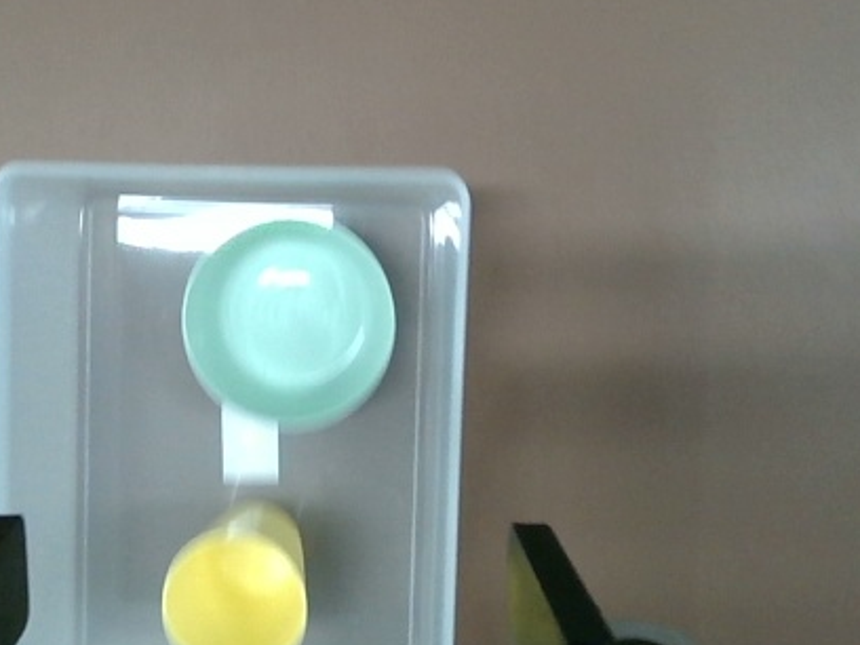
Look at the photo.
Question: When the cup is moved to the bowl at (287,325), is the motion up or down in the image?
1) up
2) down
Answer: 1) up

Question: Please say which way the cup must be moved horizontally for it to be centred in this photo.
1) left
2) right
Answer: 2) right

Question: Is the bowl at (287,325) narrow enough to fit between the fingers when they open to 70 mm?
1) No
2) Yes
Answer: 1) No

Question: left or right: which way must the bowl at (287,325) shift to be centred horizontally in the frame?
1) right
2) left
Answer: 1) right

